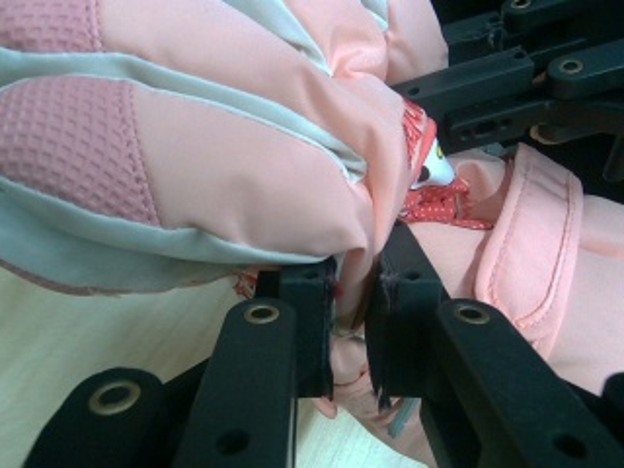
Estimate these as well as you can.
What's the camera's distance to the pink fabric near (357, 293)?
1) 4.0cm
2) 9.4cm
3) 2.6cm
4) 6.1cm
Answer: 2)
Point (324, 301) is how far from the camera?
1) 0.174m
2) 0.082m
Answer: 2)
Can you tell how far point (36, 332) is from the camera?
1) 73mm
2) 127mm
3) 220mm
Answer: 3)
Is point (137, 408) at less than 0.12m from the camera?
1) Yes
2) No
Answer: 1)
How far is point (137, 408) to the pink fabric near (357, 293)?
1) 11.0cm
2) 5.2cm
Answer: 2)
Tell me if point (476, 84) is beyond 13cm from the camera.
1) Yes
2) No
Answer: 2)
